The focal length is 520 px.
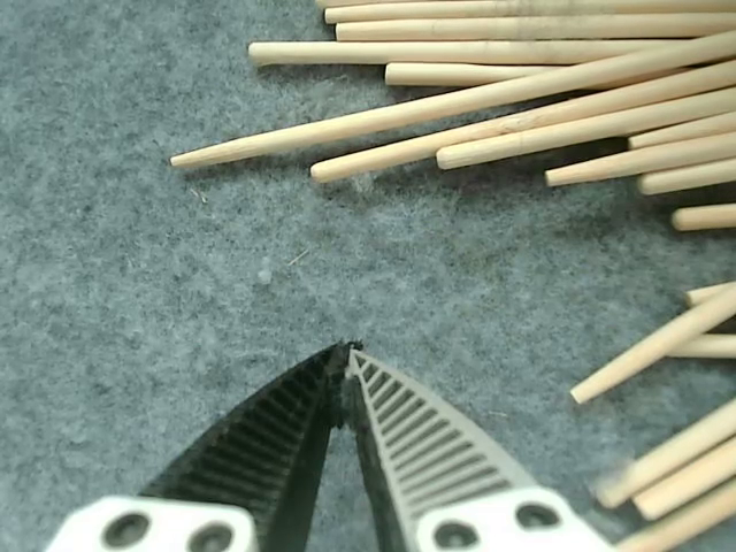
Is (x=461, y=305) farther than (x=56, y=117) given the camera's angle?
No

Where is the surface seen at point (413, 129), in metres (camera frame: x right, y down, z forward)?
(0.013, -0.039, 0.141)

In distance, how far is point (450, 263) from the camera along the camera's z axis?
13.6 cm

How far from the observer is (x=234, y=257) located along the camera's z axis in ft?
0.479

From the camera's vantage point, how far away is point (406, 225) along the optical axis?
13.9 centimetres

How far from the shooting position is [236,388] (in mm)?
143

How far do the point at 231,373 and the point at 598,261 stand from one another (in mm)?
100

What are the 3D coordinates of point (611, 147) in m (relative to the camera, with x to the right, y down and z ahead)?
(0.061, -0.032, 0.131)

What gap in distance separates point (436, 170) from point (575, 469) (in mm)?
82

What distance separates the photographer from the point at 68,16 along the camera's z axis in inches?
6.45

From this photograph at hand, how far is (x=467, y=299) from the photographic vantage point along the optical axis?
0.440 feet

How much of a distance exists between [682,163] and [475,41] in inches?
2.32

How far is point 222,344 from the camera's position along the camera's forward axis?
144 mm

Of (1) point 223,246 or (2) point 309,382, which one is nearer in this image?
(2) point 309,382

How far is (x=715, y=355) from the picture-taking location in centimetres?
12.1

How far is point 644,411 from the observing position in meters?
0.125

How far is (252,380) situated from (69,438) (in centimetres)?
5.7

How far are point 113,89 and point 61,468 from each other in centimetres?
11.2

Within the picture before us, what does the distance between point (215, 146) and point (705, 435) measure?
0.462 ft

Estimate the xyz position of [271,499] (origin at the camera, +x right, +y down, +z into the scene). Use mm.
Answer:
(-15, 36, 84)
